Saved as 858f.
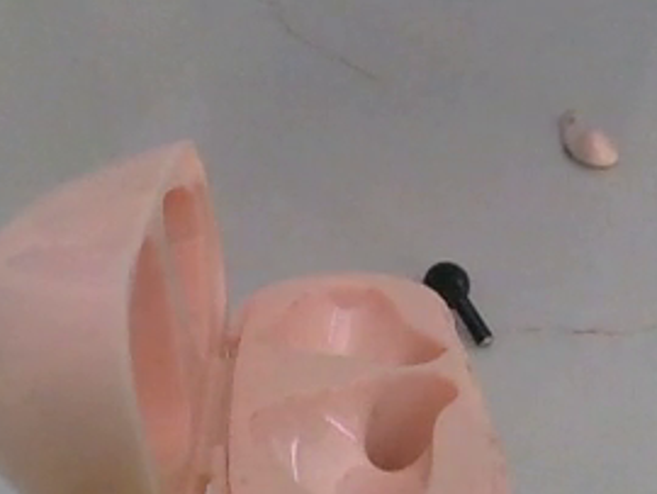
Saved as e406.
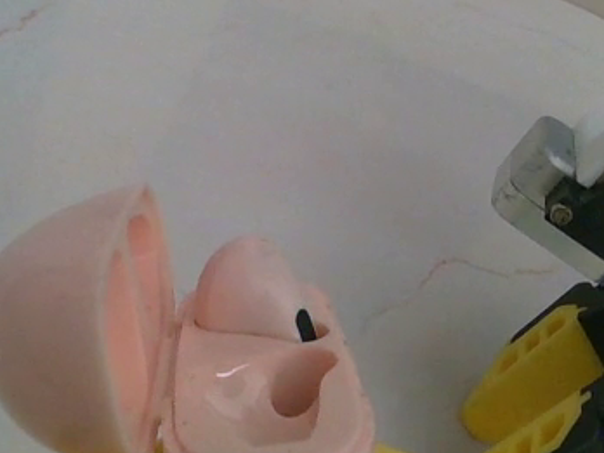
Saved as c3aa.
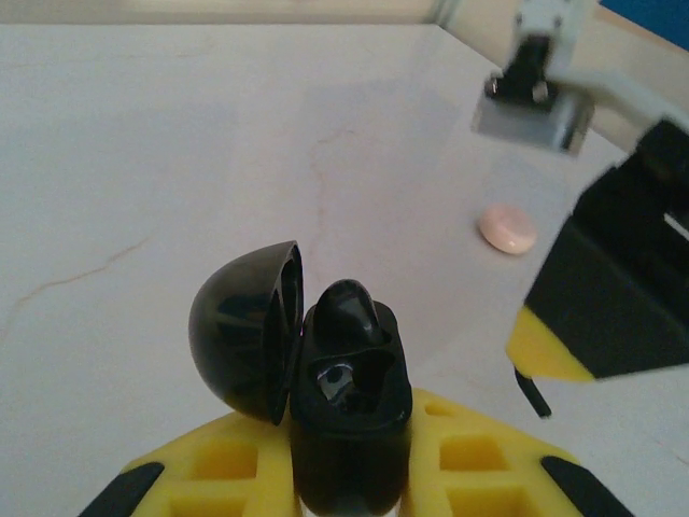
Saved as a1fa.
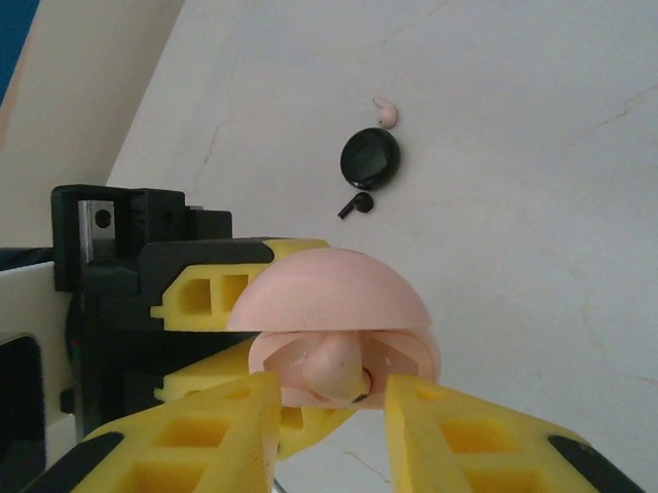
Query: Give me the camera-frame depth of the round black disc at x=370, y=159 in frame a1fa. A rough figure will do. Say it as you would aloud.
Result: three hundred eight millimetres
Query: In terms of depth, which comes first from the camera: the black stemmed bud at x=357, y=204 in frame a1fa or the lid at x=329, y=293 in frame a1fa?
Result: the lid
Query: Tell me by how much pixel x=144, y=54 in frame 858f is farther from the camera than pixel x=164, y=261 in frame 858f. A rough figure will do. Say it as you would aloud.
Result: three hundred fifty-one millimetres
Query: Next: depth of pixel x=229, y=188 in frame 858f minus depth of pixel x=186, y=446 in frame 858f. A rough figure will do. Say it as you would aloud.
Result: two hundred ninety-four millimetres
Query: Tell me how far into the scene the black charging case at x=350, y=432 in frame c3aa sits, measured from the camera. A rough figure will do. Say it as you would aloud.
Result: sixty-one millimetres
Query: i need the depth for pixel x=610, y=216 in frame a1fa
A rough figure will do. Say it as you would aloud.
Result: two hundred thirty millimetres
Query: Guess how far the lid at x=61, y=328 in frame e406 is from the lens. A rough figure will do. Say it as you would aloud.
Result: sixty millimetres
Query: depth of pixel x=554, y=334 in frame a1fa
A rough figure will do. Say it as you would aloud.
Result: two hundred thirty-five millimetres
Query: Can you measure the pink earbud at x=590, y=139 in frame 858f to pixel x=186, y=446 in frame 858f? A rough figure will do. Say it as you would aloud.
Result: three hundred twenty-three millimetres
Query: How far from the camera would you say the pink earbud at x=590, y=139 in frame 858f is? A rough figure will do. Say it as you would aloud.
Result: three hundred seventy-one millimetres
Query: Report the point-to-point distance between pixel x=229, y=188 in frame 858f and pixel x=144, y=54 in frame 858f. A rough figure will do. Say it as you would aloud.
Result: ninety-eight millimetres
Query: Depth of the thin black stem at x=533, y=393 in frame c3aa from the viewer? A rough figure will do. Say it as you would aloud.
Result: one hundred eighty-five millimetres
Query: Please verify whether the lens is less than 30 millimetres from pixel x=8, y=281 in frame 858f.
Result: nope
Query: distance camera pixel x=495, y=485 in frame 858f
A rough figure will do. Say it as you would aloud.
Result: sixty-four millimetres
